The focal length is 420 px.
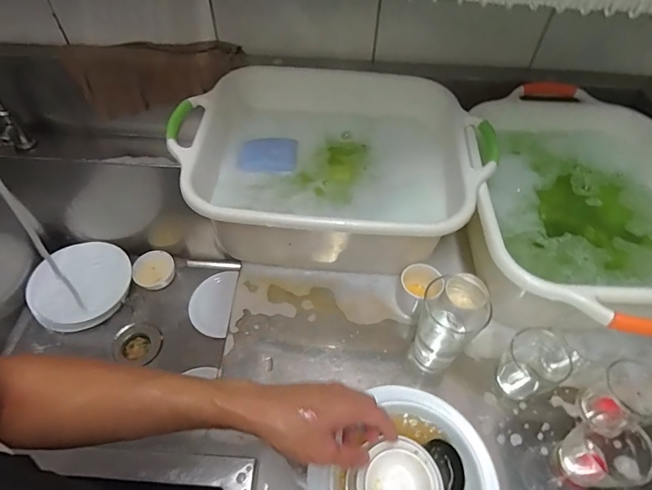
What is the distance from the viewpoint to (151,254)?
3.654ft

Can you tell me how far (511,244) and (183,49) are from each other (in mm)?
686

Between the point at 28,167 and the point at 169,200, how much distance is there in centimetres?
30.1

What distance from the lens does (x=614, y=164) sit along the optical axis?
28.73 inches

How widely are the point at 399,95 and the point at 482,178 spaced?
25.7 cm

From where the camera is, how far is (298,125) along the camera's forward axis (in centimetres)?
77.4

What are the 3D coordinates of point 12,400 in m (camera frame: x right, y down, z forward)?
(-0.250, 0.124, 0.331)

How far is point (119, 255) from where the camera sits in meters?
1.102

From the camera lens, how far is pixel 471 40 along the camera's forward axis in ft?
2.400

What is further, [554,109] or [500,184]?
[554,109]

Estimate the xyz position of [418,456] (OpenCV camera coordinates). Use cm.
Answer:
(10.3, 23.7, 46.7)

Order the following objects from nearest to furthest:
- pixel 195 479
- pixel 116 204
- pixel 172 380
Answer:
pixel 172 380
pixel 195 479
pixel 116 204

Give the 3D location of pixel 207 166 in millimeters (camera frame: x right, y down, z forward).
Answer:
(-200, -133, 703)

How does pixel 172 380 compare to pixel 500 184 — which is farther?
pixel 500 184

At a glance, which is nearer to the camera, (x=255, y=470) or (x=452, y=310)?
(x=255, y=470)

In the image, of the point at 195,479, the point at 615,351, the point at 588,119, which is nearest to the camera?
the point at 195,479

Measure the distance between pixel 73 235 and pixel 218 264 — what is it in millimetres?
390

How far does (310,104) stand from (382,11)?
0.196 meters

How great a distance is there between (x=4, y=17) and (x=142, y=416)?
0.816 meters

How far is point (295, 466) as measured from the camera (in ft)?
1.817

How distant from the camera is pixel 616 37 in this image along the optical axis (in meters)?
0.734

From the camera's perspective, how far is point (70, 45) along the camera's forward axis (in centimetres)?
80.9

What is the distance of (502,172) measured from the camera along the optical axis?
2.272 feet
